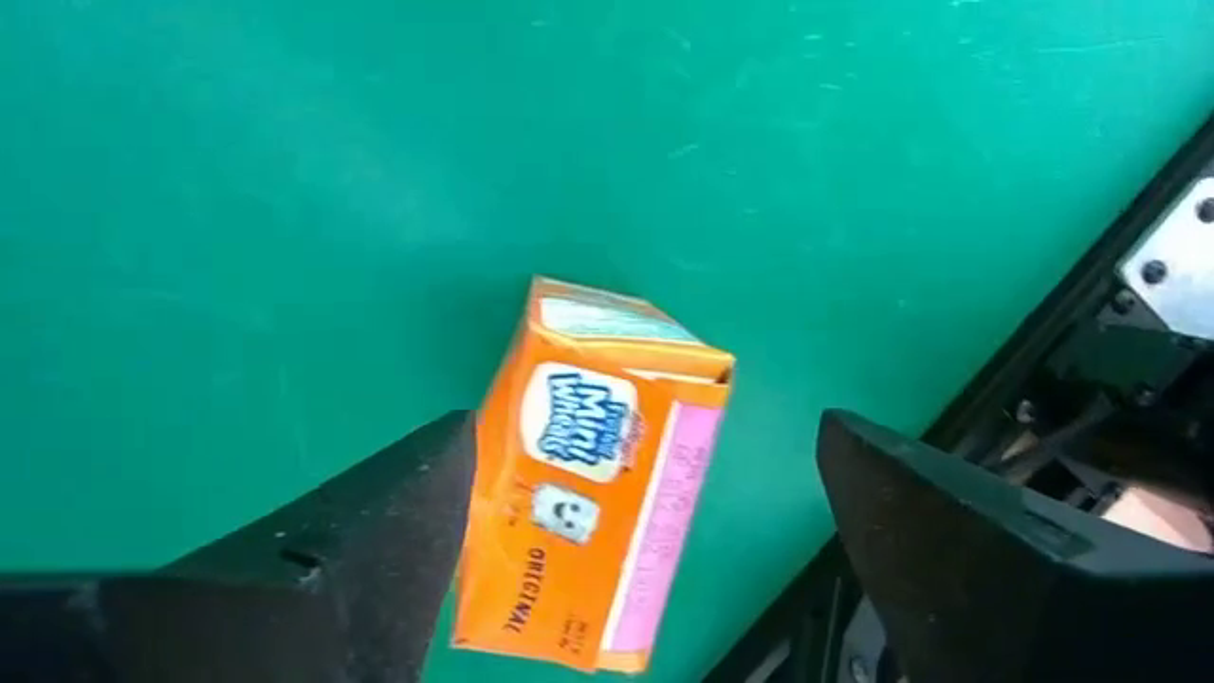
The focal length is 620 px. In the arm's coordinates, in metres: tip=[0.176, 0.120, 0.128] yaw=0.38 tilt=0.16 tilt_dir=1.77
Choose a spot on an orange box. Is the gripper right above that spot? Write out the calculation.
Orange box: at (604, 405)
Where the gripper would land: (656, 422)
Offset right in the picture ≈ -0.010 m
Offset up in the picture ≈ 0.004 m
Picture right, in the arm's axes = (cos(yaw), sin(yaw)) = (cos(0.38), sin(0.38)) = (0.929, 0.371)
Picture up, in the arm's axes = (-sin(yaw), cos(yaw)) = (-0.371, 0.929)
Move = offset right · picture right + offset up · picture up = -0.010 · (0.929, 0.371) + 0.004 · (-0.371, 0.929) = (-0.011, 0.000) m
Target = tip + move = (0.176, 0.120) + (-0.011, 0.000) = (0.165, 0.120) m
Length of the move = √((-0.011)² + 0.000²) = 0.011 m
Lined up (within 0.02 m)? 0.011 < 0.02, so yes
